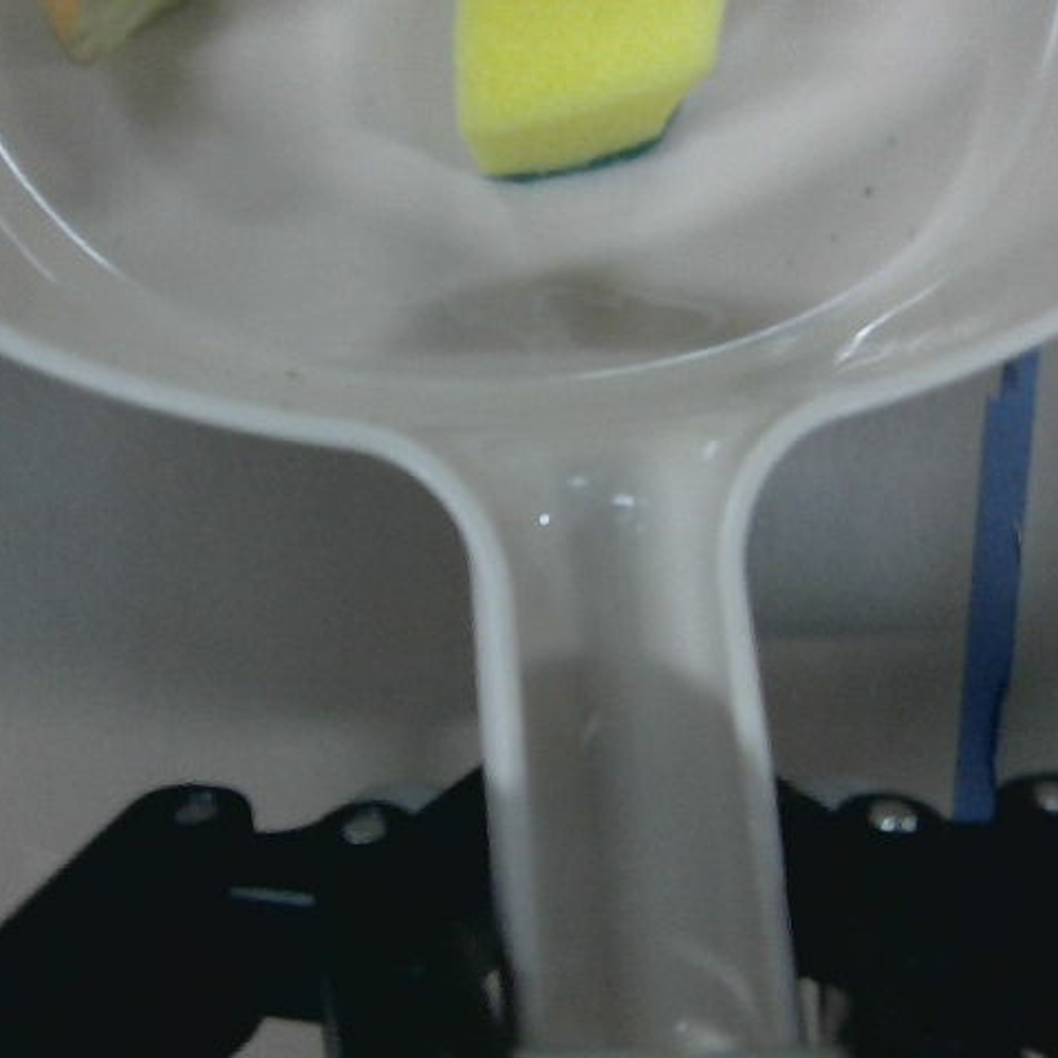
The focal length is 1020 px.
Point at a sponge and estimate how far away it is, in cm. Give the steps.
Location: (569, 82)
Opposite edges: (457, 88), (691, 88)
Size in pixels = 691 - 457 = 234 px
True size ≈ 4.0 cm
Depth = focal length · true size / size in pixels = 1020 · 4.0 / 234 = 17.4 cm
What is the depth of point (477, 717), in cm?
19.7
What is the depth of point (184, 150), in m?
0.183
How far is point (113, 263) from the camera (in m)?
0.178
